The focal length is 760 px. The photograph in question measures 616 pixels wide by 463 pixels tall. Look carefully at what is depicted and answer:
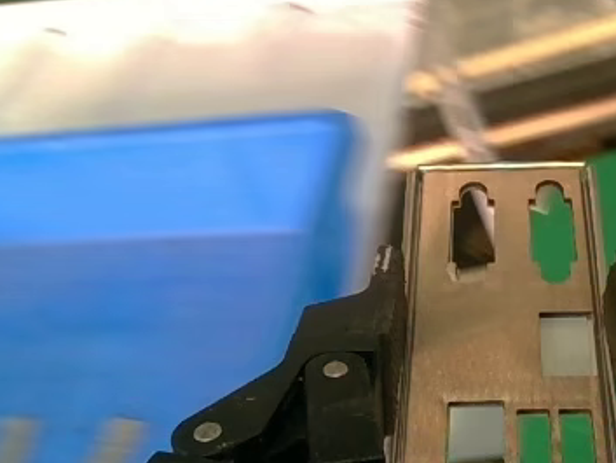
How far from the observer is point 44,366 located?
1.333ft

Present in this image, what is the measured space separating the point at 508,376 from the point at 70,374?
11.33 inches

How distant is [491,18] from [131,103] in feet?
2.044

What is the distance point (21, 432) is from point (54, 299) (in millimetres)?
84

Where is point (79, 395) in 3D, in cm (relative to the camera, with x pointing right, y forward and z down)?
(-10.4, 38.5, 7.8)

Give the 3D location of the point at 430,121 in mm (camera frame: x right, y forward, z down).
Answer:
(176, 1076, -156)

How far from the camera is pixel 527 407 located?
152 millimetres

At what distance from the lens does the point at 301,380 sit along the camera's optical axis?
0.126 meters

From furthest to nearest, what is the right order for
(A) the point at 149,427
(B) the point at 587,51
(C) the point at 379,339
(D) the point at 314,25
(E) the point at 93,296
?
(B) the point at 587,51
(D) the point at 314,25
(E) the point at 93,296
(A) the point at 149,427
(C) the point at 379,339

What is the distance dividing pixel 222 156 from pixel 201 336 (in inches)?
3.64

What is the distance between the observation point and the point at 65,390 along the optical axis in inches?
15.35

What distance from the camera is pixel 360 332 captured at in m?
0.136

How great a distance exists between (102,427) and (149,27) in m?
0.405

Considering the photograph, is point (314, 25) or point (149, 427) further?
point (314, 25)

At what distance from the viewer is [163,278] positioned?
43.0cm

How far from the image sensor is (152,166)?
1.391 feet

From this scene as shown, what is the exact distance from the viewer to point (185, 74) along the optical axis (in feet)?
2.028

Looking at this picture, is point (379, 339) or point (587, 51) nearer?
point (379, 339)

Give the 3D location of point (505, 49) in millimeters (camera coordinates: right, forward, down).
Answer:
(255, 963, -235)

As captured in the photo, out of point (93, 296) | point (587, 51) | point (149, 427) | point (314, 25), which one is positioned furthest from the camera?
point (587, 51)

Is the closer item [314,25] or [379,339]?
[379,339]

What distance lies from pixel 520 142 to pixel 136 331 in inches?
29.06

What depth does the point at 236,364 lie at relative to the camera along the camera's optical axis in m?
0.370
